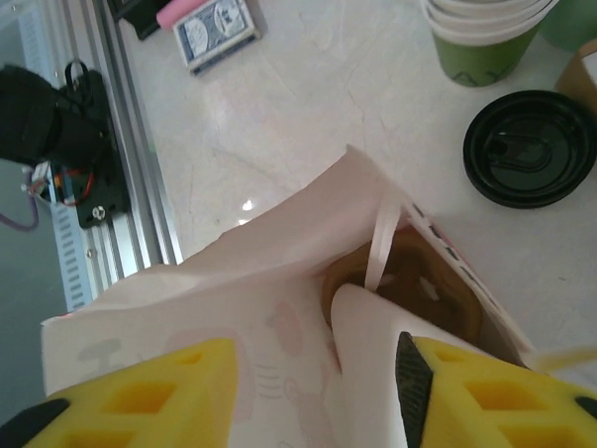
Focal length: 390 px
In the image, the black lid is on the right.
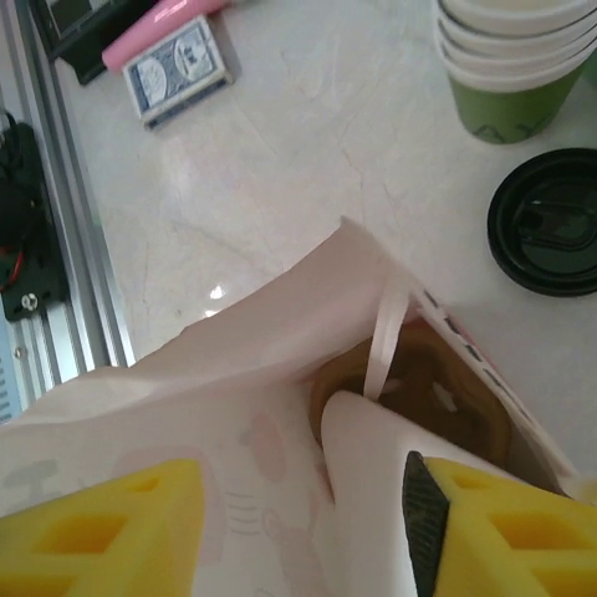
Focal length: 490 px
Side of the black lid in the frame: right.
